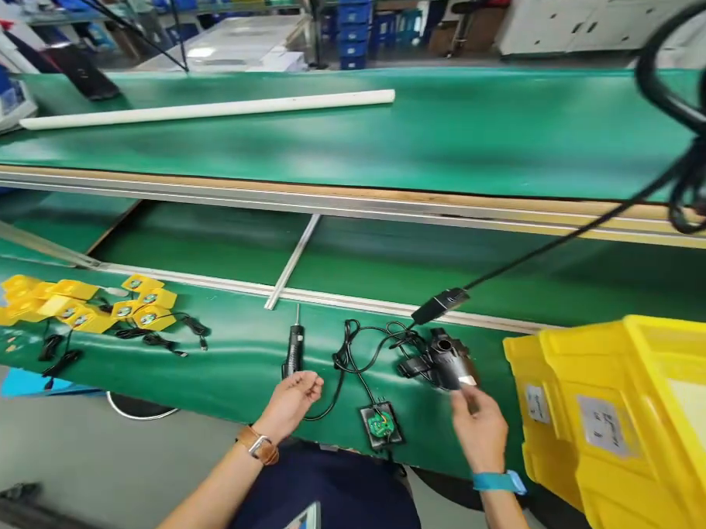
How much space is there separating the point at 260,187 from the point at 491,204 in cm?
25.8

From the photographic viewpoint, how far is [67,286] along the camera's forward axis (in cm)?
66.3

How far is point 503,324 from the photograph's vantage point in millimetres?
695

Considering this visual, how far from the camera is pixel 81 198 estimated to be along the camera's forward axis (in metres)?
0.77

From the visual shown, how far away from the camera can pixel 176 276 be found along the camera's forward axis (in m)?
0.75

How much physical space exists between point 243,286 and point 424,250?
623 millimetres

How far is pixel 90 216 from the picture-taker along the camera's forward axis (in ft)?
2.60

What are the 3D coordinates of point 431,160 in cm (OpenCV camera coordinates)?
(14.1, -25.4, 46.4)

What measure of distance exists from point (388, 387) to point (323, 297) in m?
0.33

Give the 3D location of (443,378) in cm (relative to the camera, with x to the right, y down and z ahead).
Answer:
(19.2, 32.5, 55.2)

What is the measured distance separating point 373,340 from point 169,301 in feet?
2.01

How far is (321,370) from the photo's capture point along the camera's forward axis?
0.60 metres

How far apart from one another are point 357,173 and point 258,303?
1.800ft

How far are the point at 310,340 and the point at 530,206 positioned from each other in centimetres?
59.5

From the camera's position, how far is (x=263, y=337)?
2.179ft

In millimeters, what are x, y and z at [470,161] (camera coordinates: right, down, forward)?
(211, -249, 468)

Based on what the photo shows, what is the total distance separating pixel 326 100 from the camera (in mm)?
352

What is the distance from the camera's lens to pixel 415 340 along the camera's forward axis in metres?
0.60
